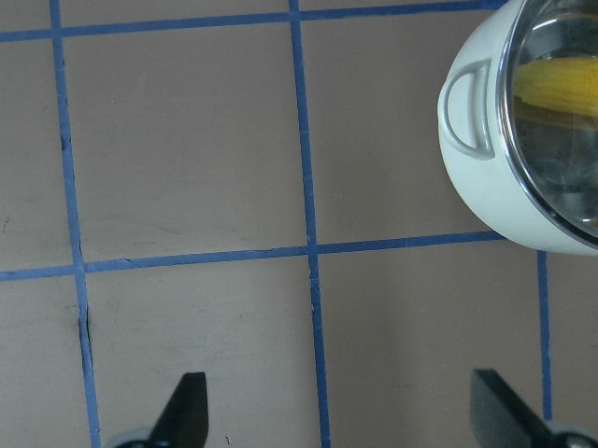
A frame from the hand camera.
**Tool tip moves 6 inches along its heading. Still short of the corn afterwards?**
Yes.

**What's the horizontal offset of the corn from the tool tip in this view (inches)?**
7.8 to the right

